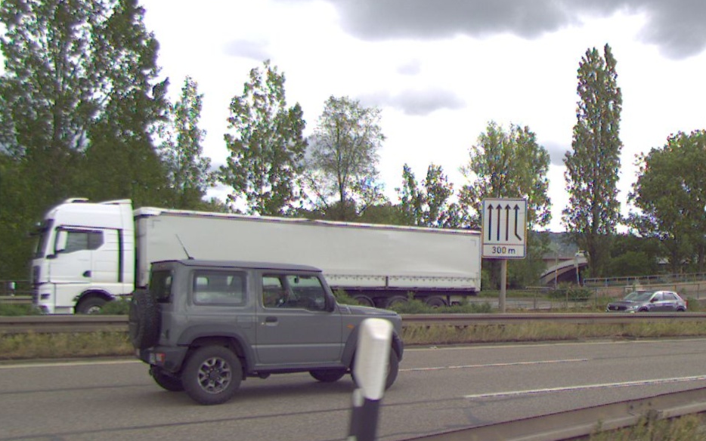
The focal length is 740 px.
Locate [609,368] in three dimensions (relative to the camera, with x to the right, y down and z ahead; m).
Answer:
(4.53, 2.49, 12.56)

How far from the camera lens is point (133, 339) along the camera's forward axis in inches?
343

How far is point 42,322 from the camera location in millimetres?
8300

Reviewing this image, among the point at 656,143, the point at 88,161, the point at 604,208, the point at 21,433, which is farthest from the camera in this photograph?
the point at 656,143

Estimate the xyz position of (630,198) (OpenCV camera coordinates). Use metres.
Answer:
(25.83, -2.01, 67.30)

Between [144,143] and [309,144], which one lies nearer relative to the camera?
[144,143]

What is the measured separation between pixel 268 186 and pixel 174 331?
42758 millimetres

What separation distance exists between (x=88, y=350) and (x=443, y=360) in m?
7.06

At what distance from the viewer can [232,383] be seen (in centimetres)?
1062

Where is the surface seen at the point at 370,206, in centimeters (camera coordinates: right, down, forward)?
(150, -102, 5879)

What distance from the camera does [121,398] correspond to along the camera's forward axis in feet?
30.7

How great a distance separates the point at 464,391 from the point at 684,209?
6804cm

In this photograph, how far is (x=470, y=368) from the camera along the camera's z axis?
12.6 metres

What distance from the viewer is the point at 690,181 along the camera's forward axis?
6423 centimetres

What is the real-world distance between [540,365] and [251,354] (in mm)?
6185

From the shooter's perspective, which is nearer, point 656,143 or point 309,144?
point 309,144

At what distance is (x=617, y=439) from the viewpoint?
5166 millimetres

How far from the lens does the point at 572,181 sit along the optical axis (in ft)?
203

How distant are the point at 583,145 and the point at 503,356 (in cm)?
5299

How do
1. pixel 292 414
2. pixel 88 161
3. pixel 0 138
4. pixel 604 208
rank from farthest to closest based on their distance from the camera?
pixel 604 208 → pixel 88 161 → pixel 0 138 → pixel 292 414

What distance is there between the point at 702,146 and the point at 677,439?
64.0 m

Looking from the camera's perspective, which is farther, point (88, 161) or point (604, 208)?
point (604, 208)

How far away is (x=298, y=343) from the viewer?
9.62 metres
